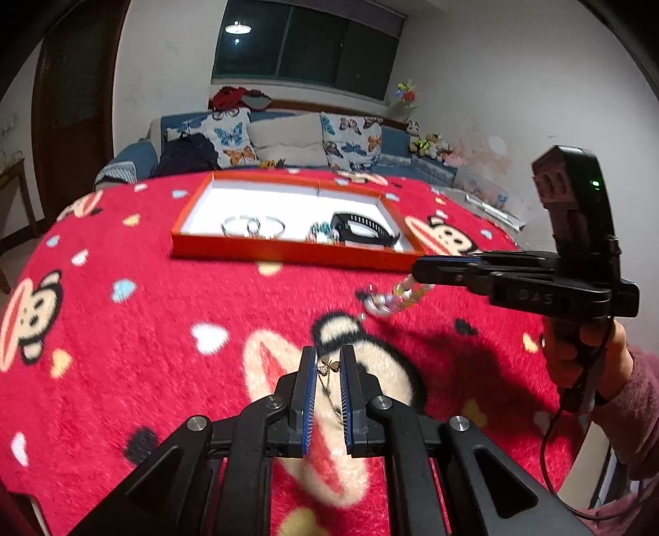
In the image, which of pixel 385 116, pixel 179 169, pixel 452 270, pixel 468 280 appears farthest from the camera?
pixel 385 116

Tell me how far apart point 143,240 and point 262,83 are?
2458 millimetres

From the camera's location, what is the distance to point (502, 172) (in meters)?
1.605

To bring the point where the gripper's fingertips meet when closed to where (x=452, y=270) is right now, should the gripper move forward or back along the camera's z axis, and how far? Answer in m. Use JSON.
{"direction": "forward", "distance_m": 0.032}

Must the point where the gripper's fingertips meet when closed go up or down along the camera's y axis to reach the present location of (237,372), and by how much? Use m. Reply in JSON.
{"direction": "down", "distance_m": 0.029}

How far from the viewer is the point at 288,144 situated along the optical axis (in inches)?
64.41

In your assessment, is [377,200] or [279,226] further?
[377,200]

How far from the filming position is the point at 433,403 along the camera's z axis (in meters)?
0.182

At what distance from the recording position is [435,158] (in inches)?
79.87

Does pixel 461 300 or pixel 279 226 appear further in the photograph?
pixel 279 226

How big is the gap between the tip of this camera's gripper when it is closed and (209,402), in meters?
0.098

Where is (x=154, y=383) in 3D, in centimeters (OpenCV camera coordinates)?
(-13.1, 7.2, 14.6)

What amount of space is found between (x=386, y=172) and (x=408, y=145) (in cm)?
66.1

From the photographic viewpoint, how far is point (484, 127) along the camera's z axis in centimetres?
159.5

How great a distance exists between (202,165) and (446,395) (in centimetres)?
147.5

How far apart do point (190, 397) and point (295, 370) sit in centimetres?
8.3

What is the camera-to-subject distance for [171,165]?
1.115 meters

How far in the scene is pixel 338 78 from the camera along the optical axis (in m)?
2.160

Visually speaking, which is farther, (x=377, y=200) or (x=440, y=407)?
(x=377, y=200)

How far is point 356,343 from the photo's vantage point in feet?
0.711

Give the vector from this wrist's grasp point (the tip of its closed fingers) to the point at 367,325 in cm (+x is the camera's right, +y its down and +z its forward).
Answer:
(3.5, 0.1, 10.4)

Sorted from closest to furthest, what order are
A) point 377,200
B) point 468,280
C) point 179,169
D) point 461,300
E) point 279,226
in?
point 468,280 < point 461,300 < point 279,226 < point 377,200 < point 179,169

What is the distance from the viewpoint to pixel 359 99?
2.310m

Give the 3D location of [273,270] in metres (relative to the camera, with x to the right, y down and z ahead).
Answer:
(-0.060, -0.018, 0.267)

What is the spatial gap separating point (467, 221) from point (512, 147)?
1.794 meters

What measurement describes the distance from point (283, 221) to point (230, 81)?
7.835 ft

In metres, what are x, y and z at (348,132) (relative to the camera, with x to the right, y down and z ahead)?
(0.149, -1.250, 1.776)
